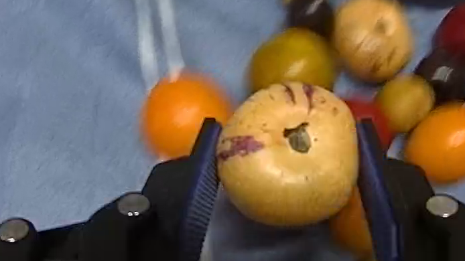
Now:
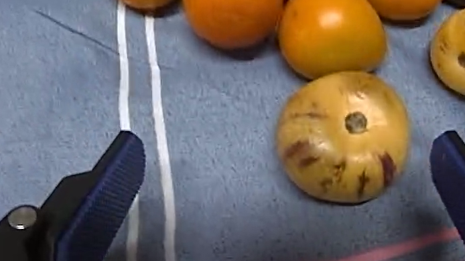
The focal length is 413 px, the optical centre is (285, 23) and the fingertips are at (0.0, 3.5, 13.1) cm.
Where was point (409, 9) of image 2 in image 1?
[453, 177]
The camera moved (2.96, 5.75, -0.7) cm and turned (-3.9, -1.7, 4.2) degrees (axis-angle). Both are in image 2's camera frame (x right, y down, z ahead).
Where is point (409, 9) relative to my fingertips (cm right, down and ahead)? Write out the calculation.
Match in image 1: (453, 177)
Lens distortion: too large to triangulate
Depth by eye: about 17.3 cm
Right of the camera = (x - centre x) * depth / focal length = (409 - 285) * 17.3 / 413 = 5.2 cm
Down from the camera = (y - centre y) * depth / focal length = (9 - 23) * 17.3 / 413 = -0.6 cm
Offset = (right, down, depth) - fingertips = (5.2, -0.6, 17.3) - (0.0, 3.5, 13.1) = (5.2, -4.1, 4.2) cm
Would closing now pinch that exact spot? no
